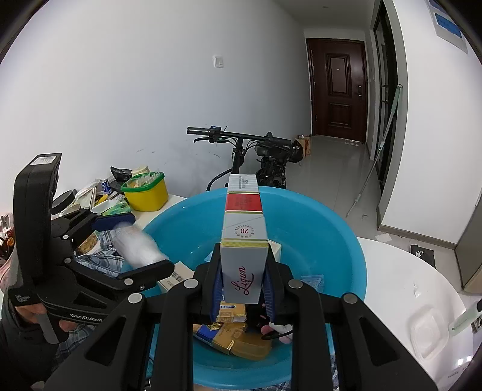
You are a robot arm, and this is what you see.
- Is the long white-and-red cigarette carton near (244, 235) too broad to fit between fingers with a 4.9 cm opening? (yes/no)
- No
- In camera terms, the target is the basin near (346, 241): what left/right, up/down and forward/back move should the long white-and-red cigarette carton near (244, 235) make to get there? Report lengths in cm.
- Right 14.8 cm, down 4.0 cm and forward 13.8 cm
